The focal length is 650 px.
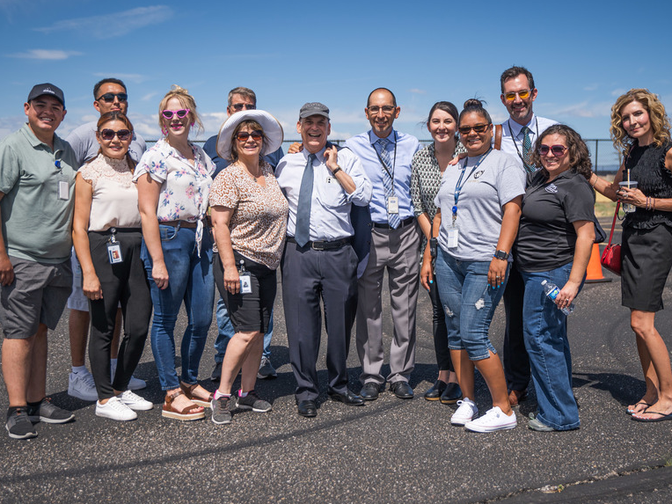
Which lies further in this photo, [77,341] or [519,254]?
[77,341]

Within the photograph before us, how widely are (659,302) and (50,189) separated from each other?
3.80 m

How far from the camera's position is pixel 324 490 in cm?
322

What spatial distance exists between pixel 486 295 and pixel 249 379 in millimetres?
1692

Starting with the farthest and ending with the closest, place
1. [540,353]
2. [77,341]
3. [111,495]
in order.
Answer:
[77,341]
[540,353]
[111,495]

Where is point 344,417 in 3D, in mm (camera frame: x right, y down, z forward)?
(56, 1078, 4215)

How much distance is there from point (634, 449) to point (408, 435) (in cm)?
128

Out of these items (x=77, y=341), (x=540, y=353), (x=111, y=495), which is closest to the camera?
(x=111, y=495)

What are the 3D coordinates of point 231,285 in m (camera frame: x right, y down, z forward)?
(-0.64, 0.21, 4.07)

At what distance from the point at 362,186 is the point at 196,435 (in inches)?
74.3

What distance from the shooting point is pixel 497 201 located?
381 cm

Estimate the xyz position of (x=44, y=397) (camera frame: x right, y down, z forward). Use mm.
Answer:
(-1887, 943, 4326)

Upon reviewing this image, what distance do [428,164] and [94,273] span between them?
2.30 metres

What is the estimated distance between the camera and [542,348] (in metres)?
3.80

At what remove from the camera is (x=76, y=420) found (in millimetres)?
4270

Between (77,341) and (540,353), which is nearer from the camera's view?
(540,353)

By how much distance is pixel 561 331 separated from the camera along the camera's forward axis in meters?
3.87

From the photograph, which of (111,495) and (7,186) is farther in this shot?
(7,186)

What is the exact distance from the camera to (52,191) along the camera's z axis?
408 centimetres

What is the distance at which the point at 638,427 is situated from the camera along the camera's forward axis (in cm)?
383

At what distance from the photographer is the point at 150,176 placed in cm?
397

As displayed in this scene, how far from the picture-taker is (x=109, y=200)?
13.4ft

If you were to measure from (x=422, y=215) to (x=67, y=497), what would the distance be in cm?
274
